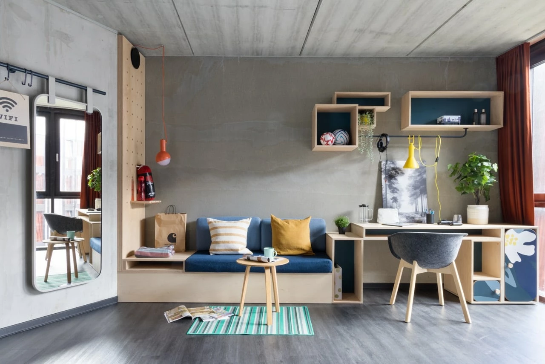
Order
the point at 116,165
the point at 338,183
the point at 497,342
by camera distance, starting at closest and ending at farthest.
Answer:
the point at 497,342 → the point at 116,165 → the point at 338,183

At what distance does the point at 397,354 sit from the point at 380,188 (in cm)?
220

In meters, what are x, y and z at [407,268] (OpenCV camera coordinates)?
(1.66, 1.06, 4.44)

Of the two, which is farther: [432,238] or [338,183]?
[338,183]

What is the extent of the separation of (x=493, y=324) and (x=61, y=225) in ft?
12.8

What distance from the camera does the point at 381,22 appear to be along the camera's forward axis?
3.54 m

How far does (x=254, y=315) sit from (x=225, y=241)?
0.89m

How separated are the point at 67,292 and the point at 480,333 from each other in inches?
142

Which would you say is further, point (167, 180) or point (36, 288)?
point (167, 180)

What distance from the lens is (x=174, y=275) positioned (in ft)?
12.2

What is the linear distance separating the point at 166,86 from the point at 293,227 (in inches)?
89.5

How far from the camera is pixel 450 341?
281 centimetres

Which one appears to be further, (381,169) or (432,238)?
(381,169)

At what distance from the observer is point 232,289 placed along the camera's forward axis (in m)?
3.70

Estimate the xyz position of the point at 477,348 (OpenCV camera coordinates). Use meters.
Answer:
(1.52, 1.23, 2.68)

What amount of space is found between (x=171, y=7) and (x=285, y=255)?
268 cm

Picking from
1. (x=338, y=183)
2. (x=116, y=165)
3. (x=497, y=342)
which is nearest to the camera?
(x=497, y=342)

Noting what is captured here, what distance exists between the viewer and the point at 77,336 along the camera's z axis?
9.37ft

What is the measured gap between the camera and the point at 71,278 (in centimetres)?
329

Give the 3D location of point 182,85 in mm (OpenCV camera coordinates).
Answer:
(-1087, -1165, 4367)

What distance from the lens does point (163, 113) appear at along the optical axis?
436 cm

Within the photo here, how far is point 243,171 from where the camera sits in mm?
4371

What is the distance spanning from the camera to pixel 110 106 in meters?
3.69
